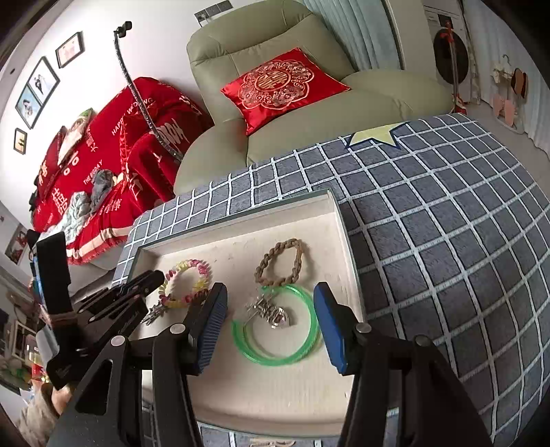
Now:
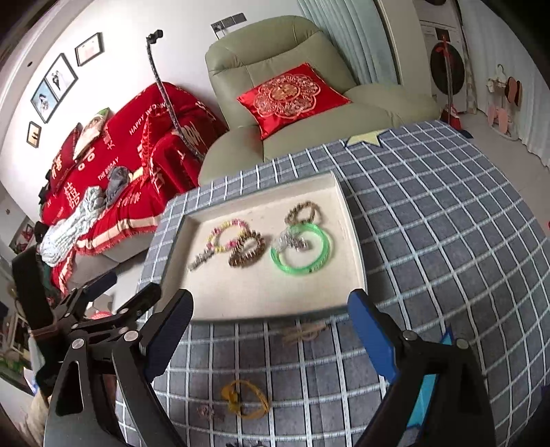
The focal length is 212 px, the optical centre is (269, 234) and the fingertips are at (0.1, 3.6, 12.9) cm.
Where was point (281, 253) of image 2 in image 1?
[248, 328]
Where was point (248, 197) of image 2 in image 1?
[212, 228]
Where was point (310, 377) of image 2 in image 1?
out of view
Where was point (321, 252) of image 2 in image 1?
[308, 335]
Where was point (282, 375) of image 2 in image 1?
out of view
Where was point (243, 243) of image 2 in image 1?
[201, 300]
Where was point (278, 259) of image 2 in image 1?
[244, 337]
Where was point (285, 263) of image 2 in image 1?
[254, 346]
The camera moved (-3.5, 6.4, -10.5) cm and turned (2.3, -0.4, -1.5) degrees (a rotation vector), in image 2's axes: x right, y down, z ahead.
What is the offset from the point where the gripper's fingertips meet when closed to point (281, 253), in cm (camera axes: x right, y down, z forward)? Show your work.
Match in image 1: (248, 328)
Lens distortion: small
Without the rotation = (248, 328) rotated by (-2.3, 0.4, 1.5) degrees = (247, 338)
Parallax in y = 338 − 253 = 85 px
Pixels from centre = 338 − 234 = 104 px
Depth = (focal length × move down − pixels from centre × move ahead) / parallax = (212 × 6.4 − 104 × (-10.5)) / 85 = (1356.8 − (-1092)) / 85 = 2448.8 / 85 = 28.8 cm
Right of the camera = (x − centre x) × depth / focal length = (281 − 269) × 28.8 / 212 = 1.6 cm
Down from the camera = (y − centre y) × depth / focal length = (253 − 234) × 28.8 / 212 = 2.6 cm
Offset = (right, down, depth) − fingertips = (1.6, 2.6, 28.8) − (0.1, 3.6, 12.9) = (1.5, -1.0, 15.9) cm
Between the fingers? no
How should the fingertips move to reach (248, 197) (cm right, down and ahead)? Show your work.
Match in image 1: (212, 228)
Lens distortion: small
Without the rotation = (212, 228) rotated by (-2.3, 0.4, 1.5) degrees = (214, 235)
Parallax in y = 235 − 197 = 38 px
Pixels from centre = 235 − 234 = 1 px
Depth = (focal length × move down − pixels from centre × move ahead) / parallax = (212 × 6.4 − 1 × (-10.5)) / 38 = (1356.8 − (-10.5)) / 38 = 1367.3 / 38 = 36.0 cm
Right of the camera = (x − centre x) × depth / focal length = (248 − 269) × 36.0 / 212 = -3.6 cm
Down from the camera = (y − centre y) × depth / focal length = (197 − 234) × 36.0 / 212 = -6.3 cm
Offset = (right, down, depth) − fingertips = (-3.6, -6.3, 36.0) − (0.1, 3.6, 12.9) = (-3.7, -9.9, 23.1) cm
Between the fingers? no
